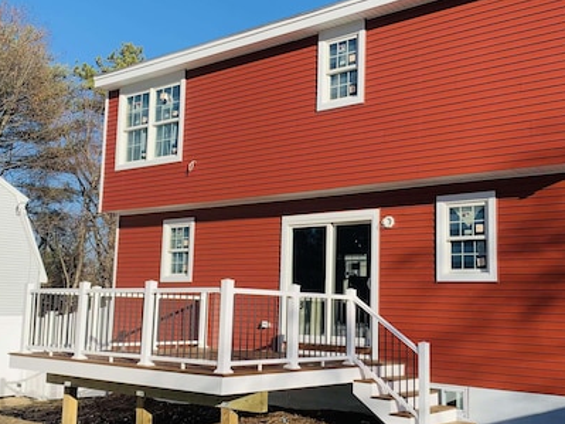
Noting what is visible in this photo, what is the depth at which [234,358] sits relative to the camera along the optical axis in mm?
8685

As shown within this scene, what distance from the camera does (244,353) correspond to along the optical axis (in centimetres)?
938

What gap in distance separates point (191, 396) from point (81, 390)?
23.5ft

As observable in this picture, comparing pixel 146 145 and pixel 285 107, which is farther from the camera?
pixel 146 145

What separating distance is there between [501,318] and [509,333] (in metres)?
0.22

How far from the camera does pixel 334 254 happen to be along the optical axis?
10494mm

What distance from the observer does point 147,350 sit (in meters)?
7.67

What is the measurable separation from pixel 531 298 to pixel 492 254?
0.78 m

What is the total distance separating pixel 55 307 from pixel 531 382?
6.65m

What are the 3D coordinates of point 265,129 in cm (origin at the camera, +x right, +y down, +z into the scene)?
(-28, -139, 1119)

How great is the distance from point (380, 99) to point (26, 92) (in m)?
21.9

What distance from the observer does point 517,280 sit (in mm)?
8424

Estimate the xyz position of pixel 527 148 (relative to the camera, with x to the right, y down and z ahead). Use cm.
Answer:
(312, -81, 821)

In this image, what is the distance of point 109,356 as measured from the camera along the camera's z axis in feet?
27.1

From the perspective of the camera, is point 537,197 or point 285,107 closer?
point 537,197

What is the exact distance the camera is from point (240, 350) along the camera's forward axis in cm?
1018

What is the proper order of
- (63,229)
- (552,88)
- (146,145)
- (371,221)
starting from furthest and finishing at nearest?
1. (63,229)
2. (146,145)
3. (371,221)
4. (552,88)

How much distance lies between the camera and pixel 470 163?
28.5 ft

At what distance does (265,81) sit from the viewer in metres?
11.4

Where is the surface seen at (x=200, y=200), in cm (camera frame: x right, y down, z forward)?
(-148, -20, 1194)

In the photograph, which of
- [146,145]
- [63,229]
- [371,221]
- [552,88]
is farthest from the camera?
[63,229]

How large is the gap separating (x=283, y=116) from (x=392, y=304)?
3606 mm

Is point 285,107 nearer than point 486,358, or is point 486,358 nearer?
point 486,358
